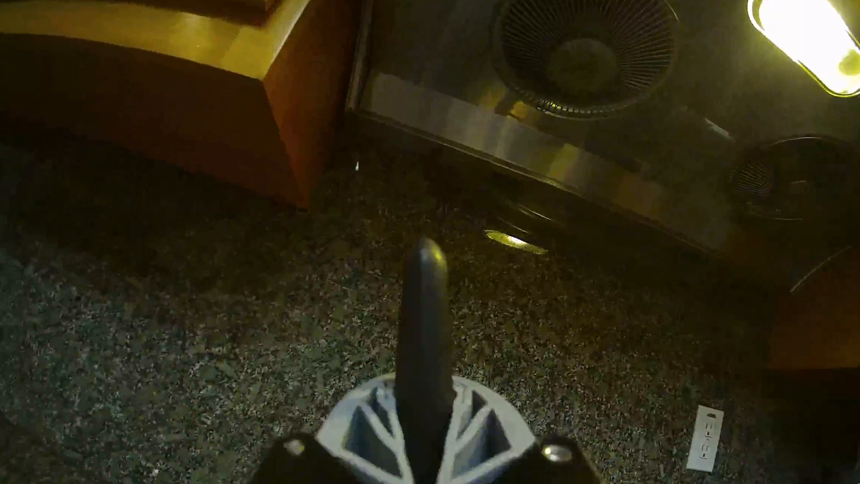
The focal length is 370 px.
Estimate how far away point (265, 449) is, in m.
0.460
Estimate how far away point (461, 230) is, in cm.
56.2
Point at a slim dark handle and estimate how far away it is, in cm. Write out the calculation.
Location: (424, 301)
Endpoints: (395, 383), (452, 380)
Size in pixels = sqrt((452 - 395)^2 + (383 - 380)^2) = 57 px
True size: about 1.6 cm
Depth = focal length * true size / size in pixels = 370 * 1.6 / 57 = 10.4 cm
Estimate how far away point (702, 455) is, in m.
0.565
